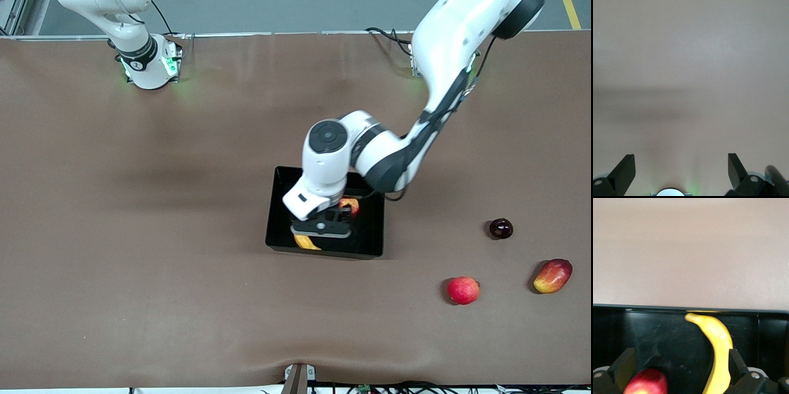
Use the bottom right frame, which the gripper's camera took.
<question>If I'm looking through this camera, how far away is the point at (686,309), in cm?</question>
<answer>About 24.3 cm</answer>
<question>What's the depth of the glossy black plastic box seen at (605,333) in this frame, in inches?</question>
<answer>About 11.8 in</answer>
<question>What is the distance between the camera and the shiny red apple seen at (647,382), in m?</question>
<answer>About 0.255 m</answer>
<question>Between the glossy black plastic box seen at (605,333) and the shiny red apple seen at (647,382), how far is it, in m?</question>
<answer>About 0.125 m</answer>
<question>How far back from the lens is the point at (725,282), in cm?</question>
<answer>About 32.3 cm</answer>
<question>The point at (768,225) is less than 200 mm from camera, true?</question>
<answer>No</answer>
